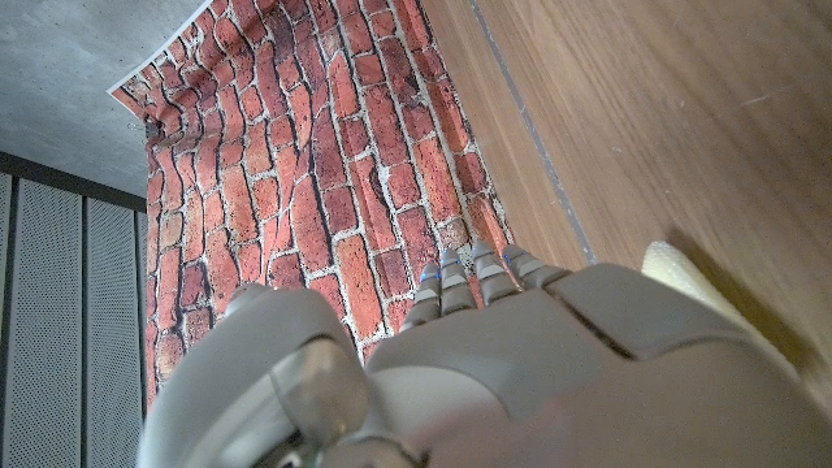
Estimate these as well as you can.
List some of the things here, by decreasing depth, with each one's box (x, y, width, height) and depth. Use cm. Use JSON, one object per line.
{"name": "red brick-pattern sheet", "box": [113, 0, 398, 402], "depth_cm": 61.6}
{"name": "pale yellow object", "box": [641, 242, 156, 136], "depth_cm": 15.6}

